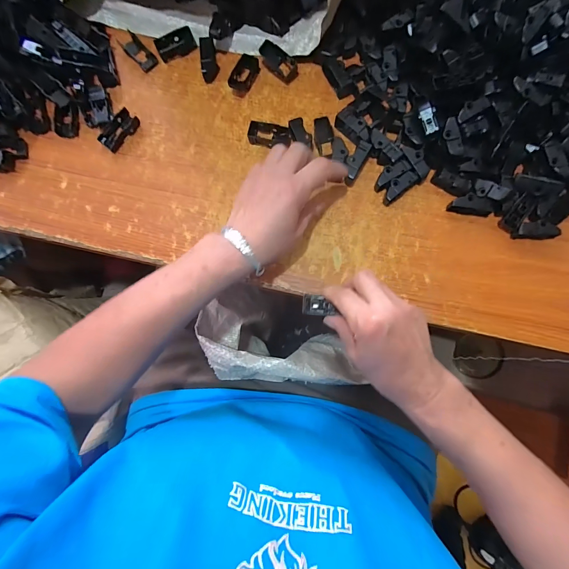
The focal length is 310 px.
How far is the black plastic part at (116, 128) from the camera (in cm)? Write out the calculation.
Endpoints: (135, 116), (106, 148)
True size ≈ 5.5 cm
Size in pixels = √((135 − 106)² + (148 − 116)²) = 43 px
Distance = focal length × true size ÷ size in pixels = 310 × 5.5 ÷ 43 = 39.7 cm
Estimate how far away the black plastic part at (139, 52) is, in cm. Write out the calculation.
Endpoints: (127, 32), (158, 64)
True size ≈ 5.8 cm
Size in pixels = √((158 − 127)² + (64 − 32)²) = 45 px
Distance = focal length × true size ÷ size in pixels = 310 × 5.8 ÷ 45 = 40.0 cm
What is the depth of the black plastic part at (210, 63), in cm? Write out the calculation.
Endpoints: (204, 37), (211, 83)
True size ≈ 6.0 cm
Size in pixels = √((211 − 204)² + (83 − 37)²) = 47 px
Distance = focal length × true size ÷ size in pixels = 310 × 6.0 ÷ 47 = 39.6 cm
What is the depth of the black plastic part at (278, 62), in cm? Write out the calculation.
Endpoints: (259, 47), (296, 76)
True size ≈ 6.0 cm
Size in pixels = √((296 − 259)² + (76 − 47)²) = 47 px
Distance = focal length × true size ÷ size in pixels = 310 × 6.0 ÷ 47 = 39.6 cm
